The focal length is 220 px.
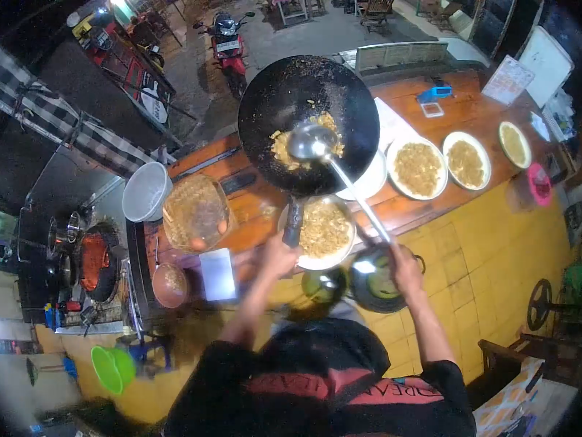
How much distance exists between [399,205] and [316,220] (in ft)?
0.851

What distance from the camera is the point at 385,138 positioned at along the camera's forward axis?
662 mm

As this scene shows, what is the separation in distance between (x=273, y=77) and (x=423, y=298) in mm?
630

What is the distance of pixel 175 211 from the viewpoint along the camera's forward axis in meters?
0.696

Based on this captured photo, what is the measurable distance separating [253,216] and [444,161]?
25.91 inches

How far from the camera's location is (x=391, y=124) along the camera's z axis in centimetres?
67.8

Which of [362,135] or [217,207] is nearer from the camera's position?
[362,135]

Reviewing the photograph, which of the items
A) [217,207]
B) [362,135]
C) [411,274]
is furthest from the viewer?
[217,207]

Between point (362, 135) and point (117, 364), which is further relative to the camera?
point (117, 364)

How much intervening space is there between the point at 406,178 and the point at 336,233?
27.8 centimetres

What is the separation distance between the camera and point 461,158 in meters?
0.591

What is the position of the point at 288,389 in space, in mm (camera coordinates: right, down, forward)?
(-1, 218, 224)

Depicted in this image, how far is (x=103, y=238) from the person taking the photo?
907 millimetres

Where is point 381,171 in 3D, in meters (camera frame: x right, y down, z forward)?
(0.273, -0.140, 0.625)

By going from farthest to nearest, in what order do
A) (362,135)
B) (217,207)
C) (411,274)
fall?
(217,207)
(362,135)
(411,274)

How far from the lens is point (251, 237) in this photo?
26.31 inches

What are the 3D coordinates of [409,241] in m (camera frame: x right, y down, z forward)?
(0.745, 0.146, 1.261)

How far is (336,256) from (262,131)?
39.1cm

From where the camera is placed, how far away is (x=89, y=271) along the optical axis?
895 mm

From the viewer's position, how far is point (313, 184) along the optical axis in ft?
1.916

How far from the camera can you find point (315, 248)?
0.614 metres

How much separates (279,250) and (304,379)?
0.281 m
